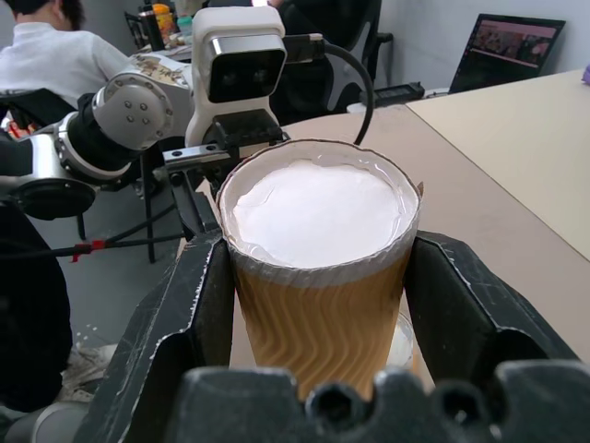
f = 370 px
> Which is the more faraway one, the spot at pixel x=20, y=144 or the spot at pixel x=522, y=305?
The spot at pixel x=20, y=144
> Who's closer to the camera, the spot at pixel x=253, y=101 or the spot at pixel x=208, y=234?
The spot at pixel x=208, y=234
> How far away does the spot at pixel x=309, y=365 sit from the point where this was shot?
0.094 meters
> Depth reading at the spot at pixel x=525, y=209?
0.384 meters
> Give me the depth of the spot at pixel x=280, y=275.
0.080 meters
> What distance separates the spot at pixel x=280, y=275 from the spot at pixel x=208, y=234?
0.027 meters
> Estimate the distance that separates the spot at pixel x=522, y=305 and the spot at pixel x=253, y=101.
0.188 meters
